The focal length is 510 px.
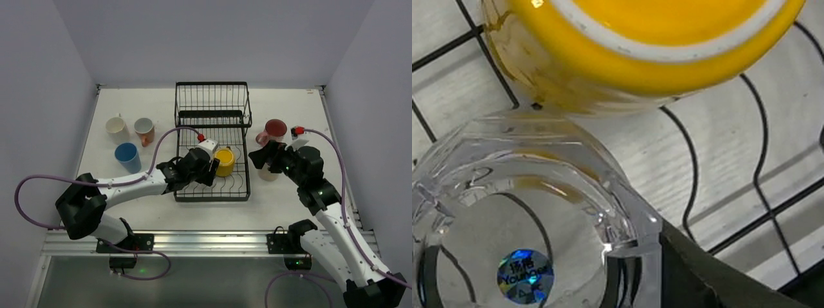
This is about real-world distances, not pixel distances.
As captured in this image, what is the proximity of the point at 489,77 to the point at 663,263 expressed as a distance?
5.25 inches

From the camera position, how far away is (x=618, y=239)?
11.4 cm

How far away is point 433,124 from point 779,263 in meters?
0.171

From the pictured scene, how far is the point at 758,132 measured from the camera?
243 millimetres

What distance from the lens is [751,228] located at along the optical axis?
21.7 cm

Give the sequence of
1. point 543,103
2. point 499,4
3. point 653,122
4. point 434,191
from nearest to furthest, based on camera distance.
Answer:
1. point 434,191
2. point 499,4
3. point 543,103
4. point 653,122

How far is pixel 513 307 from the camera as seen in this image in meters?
0.110

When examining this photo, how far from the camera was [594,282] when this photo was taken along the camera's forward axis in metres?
0.114

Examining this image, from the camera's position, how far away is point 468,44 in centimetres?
21.4

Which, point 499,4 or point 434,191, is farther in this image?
point 499,4

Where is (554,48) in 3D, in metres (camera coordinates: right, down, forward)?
(-0.015, -0.025, 0.119)

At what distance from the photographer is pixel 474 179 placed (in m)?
0.107

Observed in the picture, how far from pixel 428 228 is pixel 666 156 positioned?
143 mm

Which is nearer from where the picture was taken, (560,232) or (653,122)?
(560,232)

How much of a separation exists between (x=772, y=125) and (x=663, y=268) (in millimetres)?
147

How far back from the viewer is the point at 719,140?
23.9 cm

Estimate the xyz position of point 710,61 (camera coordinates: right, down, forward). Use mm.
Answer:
(21, -22, 124)

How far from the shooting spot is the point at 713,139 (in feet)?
0.782

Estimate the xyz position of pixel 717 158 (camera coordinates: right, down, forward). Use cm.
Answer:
(4.4, 0.2, 23.9)

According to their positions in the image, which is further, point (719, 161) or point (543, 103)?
point (719, 161)

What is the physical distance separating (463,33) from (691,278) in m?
0.159

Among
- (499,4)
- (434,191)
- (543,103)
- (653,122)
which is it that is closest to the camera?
(434,191)

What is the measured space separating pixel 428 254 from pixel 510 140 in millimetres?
31
